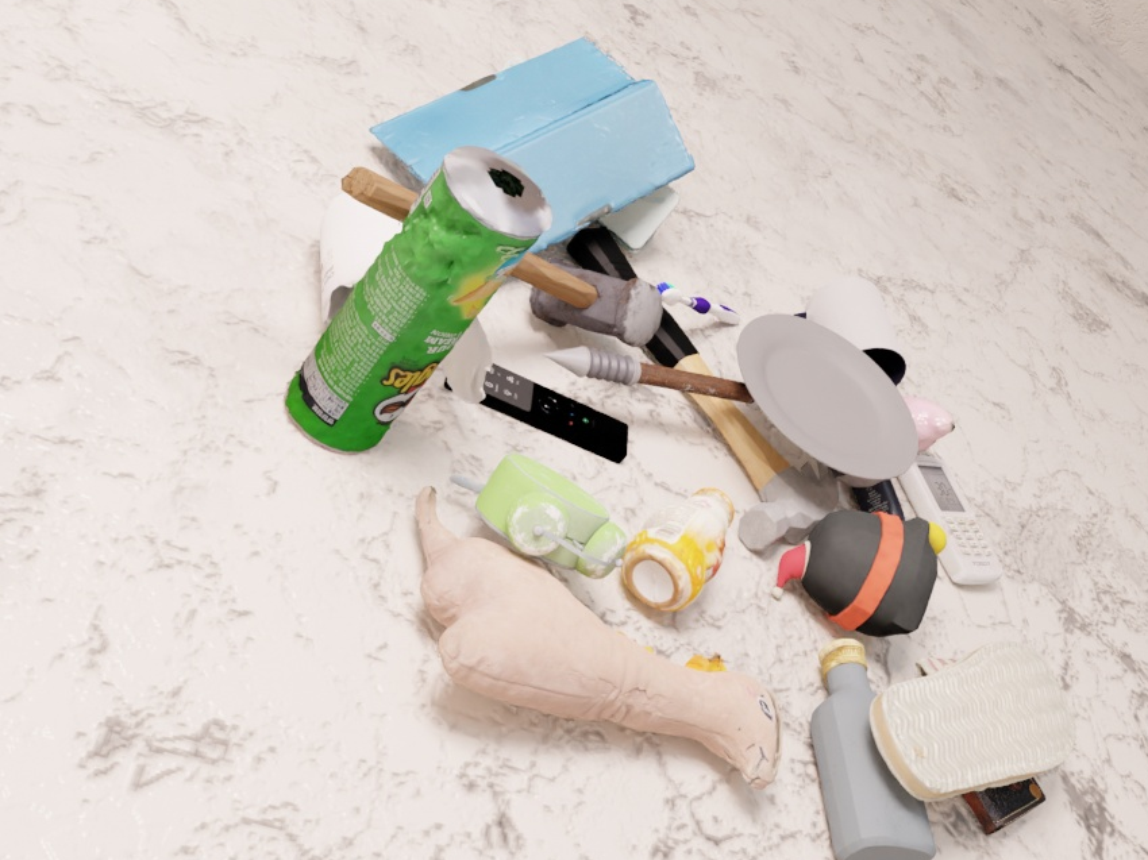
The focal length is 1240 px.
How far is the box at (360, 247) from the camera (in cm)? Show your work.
Edges: (318, 246), (492, 350)
True size: about 14.1 cm
Size in the image = sqrt((492 - 318)^2 + (350 - 246)^2) = 203 px
Distance from the camera = focal length * true size / size in the image = 1240 * 14.1 / 203 = 86.1 cm
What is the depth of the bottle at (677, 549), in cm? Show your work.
Edges: (732, 501), (633, 600)
True size: about 10.0 cm
Size in the image = sqrt((732 - 633)^2 + (600 - 501)^2) = 140 px
Distance from the camera = focal length * true size / size in the image = 1240 * 10.0 / 140 = 88.6 cm
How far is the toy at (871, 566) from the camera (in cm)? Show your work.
Edges: (776, 574), (937, 572)
True size: about 12.6 cm
Size in the image = sqrt((937 - 776)^2 + (574 - 572)^2) = 161 px
Distance from the camera = focal length * true size / size in the image = 1240 * 12.6 / 161 = 97.0 cm
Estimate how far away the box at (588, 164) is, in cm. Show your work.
Edges: (541, 240), (693, 162)
True size: about 15.9 cm
Size in the image = sqrt((693 - 541)^2 + (240 - 162)^2) = 171 px
Distance from the camera = focal length * true size / size in the image = 1240 * 15.9 / 171 = 115.3 cm
